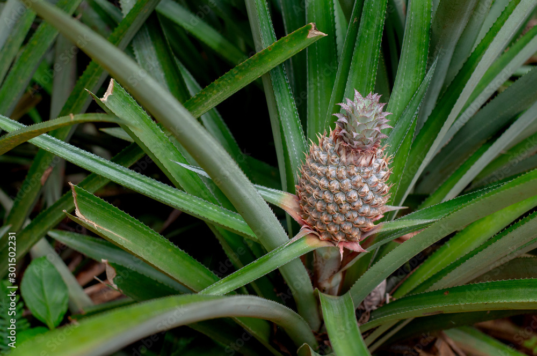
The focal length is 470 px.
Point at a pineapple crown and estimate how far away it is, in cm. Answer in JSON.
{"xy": [362, 122], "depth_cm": 53.8}
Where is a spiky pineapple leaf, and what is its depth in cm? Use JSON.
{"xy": [139, 240], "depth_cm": 55.1}
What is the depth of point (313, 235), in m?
0.577
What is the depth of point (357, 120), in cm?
53.6
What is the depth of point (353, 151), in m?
0.565
